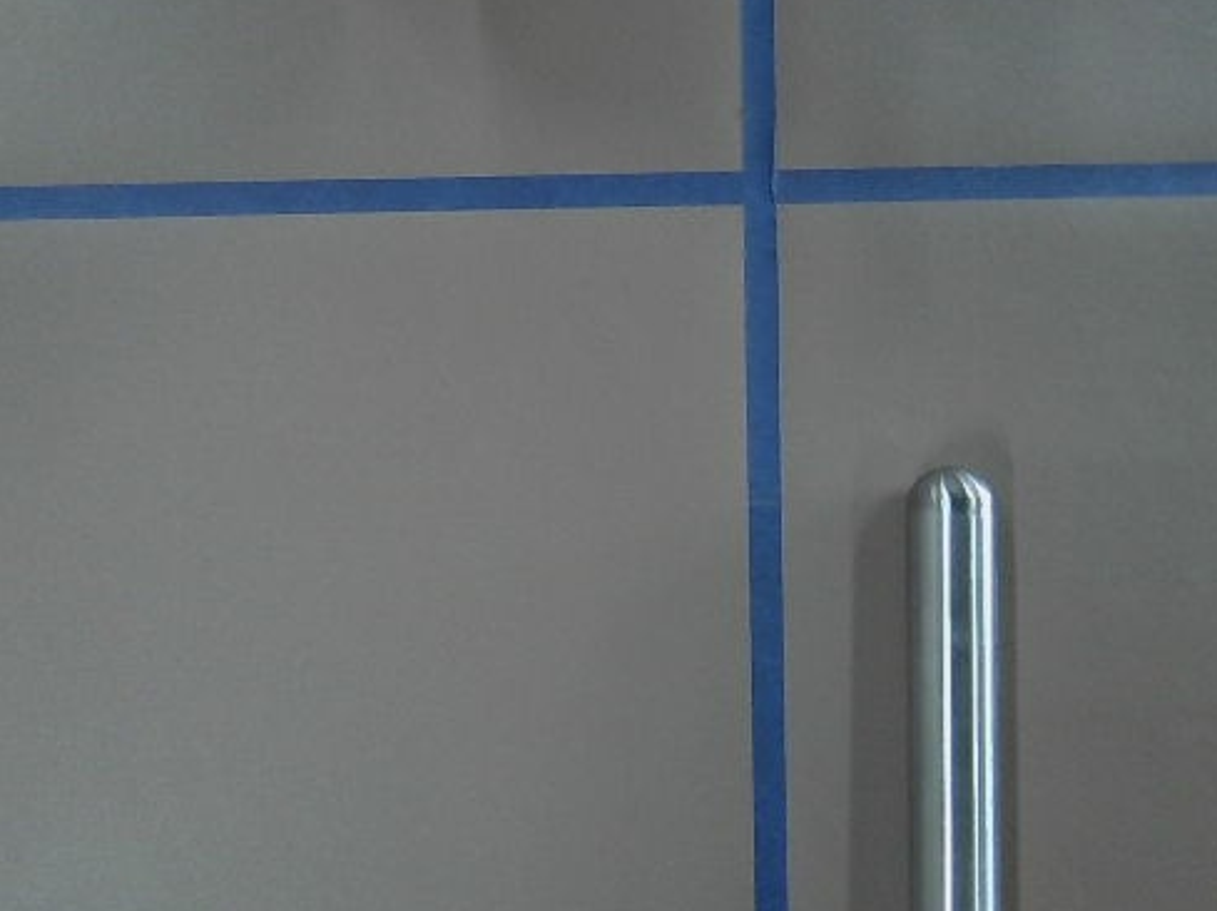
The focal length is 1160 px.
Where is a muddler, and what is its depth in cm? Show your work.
Position in the image: (956, 765)
Opposite edges: (912, 764), (1001, 763)
Size in pixels = √((1001 - 912)² + (764 - 763)²) = 89 px
Actual size ≈ 2.7 cm
Depth = focal length × actual size / size in pixels = 1160 × 2.7 / 89 = 35.2 cm
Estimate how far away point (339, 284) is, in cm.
34.1
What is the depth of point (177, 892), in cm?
34.5
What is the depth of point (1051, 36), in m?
0.34
